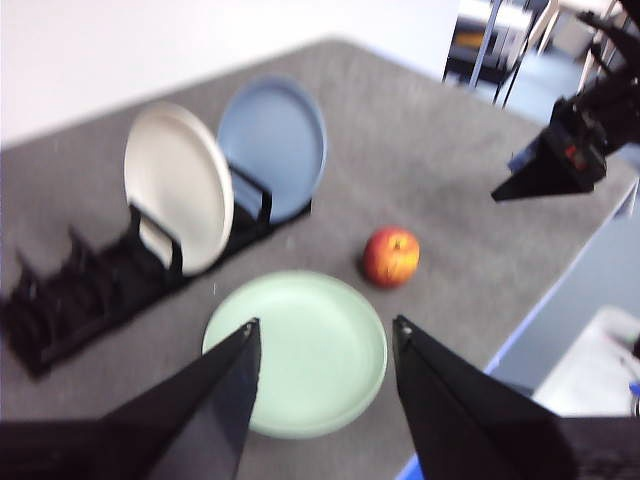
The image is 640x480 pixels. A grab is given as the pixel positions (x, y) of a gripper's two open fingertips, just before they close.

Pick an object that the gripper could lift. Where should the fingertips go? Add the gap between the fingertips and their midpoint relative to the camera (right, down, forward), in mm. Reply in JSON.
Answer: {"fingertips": [[356, 251], [424, 268]], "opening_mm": 89, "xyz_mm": [80, 25, 581]}

